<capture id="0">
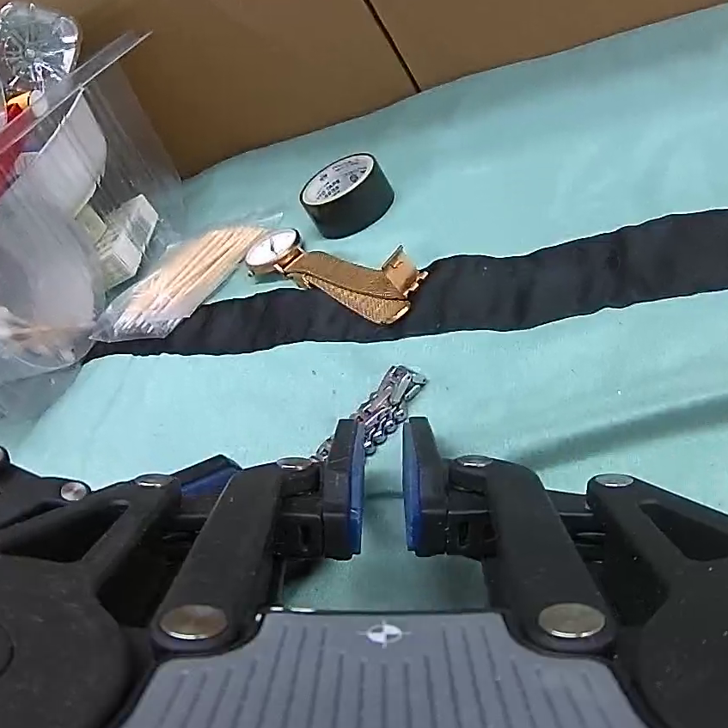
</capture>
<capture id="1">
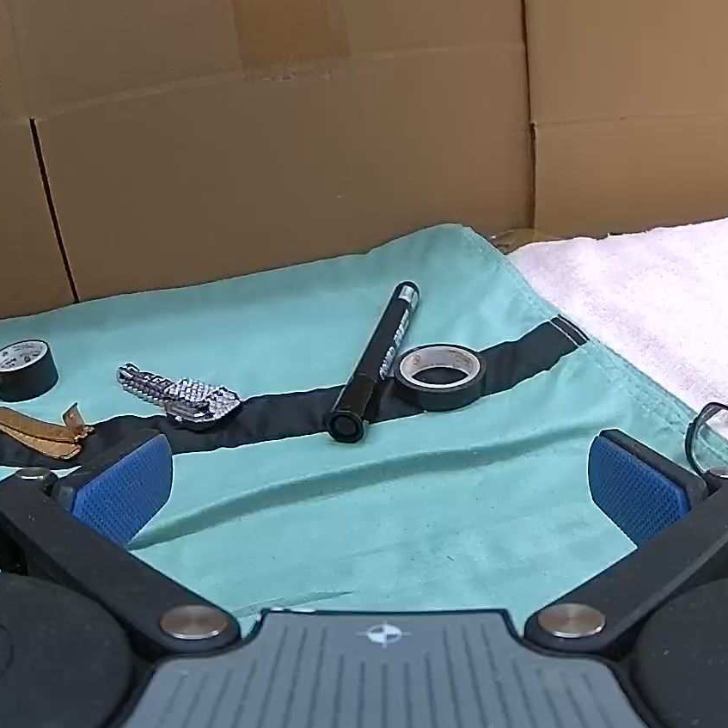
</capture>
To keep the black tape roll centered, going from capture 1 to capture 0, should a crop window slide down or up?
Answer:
up
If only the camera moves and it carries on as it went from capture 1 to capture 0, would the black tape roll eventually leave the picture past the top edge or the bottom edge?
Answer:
the top edge
